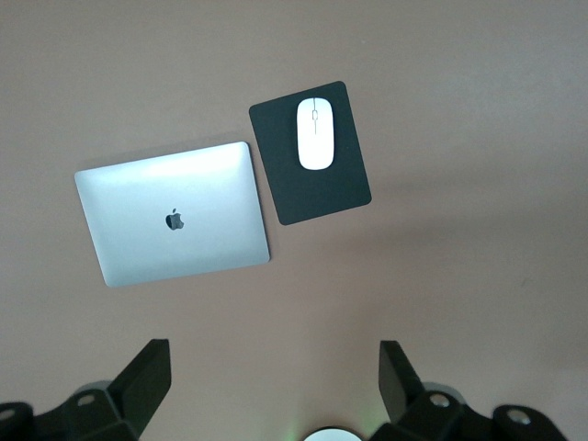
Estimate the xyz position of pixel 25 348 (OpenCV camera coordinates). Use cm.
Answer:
(-52.2, 23.9, 67.8)

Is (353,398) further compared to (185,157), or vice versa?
(353,398)

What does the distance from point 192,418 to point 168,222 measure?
402 mm

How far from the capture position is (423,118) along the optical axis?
0.591 metres

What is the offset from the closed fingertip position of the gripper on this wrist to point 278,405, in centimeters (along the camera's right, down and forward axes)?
(-2.5, 29.6, 53.6)

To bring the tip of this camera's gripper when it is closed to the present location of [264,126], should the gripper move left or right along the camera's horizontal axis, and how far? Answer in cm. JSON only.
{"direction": "left", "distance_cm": 4.4}

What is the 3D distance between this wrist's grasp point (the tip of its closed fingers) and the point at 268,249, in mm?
470

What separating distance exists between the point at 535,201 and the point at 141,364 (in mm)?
686

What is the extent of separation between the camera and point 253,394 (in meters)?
0.696

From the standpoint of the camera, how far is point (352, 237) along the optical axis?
0.632 m

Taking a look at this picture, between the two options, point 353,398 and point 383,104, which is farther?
point 353,398

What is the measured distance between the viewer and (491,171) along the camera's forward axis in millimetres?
607

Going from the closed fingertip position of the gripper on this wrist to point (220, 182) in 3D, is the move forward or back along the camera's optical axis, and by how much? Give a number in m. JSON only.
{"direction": "forward", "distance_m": 0.440}

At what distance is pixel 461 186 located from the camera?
61.2 centimetres

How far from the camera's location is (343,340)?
672mm

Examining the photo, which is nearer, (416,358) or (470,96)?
(470,96)

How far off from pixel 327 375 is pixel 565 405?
472mm

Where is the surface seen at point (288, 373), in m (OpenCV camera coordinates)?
(-0.017, 0.288, 0.686)

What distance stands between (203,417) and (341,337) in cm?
32.3

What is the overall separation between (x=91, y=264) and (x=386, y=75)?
61.1 cm

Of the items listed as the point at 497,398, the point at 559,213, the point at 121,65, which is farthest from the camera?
the point at 497,398

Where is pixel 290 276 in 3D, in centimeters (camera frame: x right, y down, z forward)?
(-1.1, 9.4, 64.7)

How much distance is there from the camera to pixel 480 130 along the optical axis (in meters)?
0.594

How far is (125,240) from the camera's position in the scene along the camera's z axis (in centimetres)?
62.7

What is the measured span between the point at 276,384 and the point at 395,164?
1.544 feet

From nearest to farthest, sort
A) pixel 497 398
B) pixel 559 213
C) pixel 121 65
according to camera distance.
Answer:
pixel 121 65, pixel 559 213, pixel 497 398

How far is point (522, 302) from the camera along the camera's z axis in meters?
0.653
